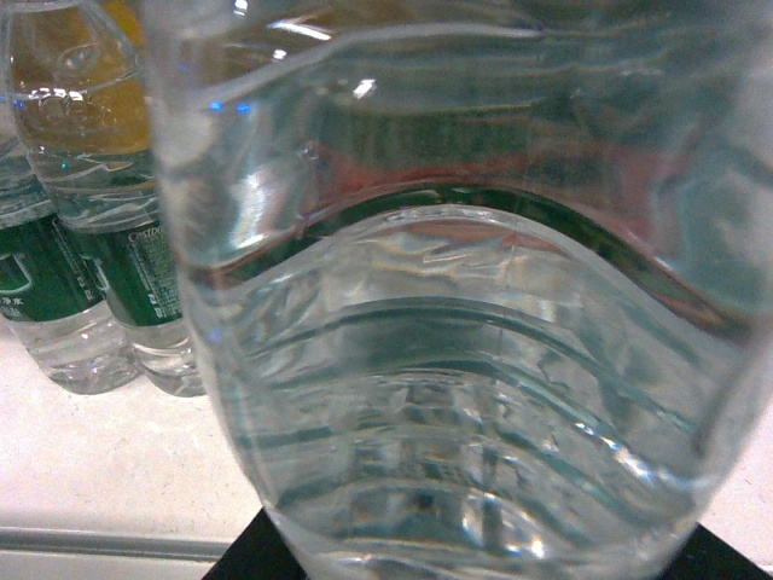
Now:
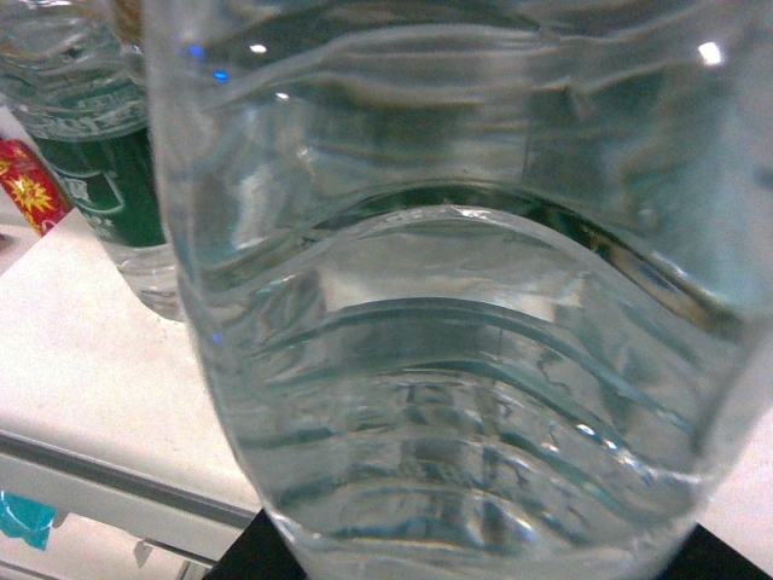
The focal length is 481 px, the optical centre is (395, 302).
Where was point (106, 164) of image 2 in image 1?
[15, 247]
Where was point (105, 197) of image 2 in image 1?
[14, 278]
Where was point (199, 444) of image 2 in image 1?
[114, 493]
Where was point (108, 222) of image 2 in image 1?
[17, 301]
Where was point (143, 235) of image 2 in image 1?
[56, 307]
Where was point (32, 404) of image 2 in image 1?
out of view
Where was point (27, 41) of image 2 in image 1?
out of view
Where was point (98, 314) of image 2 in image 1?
[7, 402]
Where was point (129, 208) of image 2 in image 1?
[38, 285]
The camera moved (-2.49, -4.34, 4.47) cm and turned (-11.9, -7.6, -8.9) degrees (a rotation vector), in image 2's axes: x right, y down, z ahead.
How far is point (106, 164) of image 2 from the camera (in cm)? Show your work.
Match in image 1: (15, 247)
Lens distortion: small
Corrected for the turn = (15, 247) rotated by (11.9, 7.6, 8.9) degrees = (111, 99)
Shift in y = 99 - 164 = -65 px
Pixels from centre = 99 - 302 = -203 px
Depth = (focal length · move down - pixels from centre · move ahead) / shift = (481 · (-4.34) - (-203) · 4.47) / (-65) = (-2087.54 - (-907.41)) / (-65) = -1180.13 / (-65) = 18.2 cm
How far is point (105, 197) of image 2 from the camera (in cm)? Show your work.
Match in image 1: (14, 278)
Lens distortion: small
Corrected for the turn = (14, 278) rotated by (11.9, 7.6, 8.9) degrees = (110, 130)
Shift in y = 130 - 197 = -67 px
Pixels from centre = 130 - 302 = -172 px
Depth = (focal length · move down - pixels from centre · move ahead) / shift = (481 · (-4.34) - (-172) · 4.47) / (-67) = (-2087.54 - (-768.84)) / (-67) = -1318.7 / (-67) = 19.7 cm
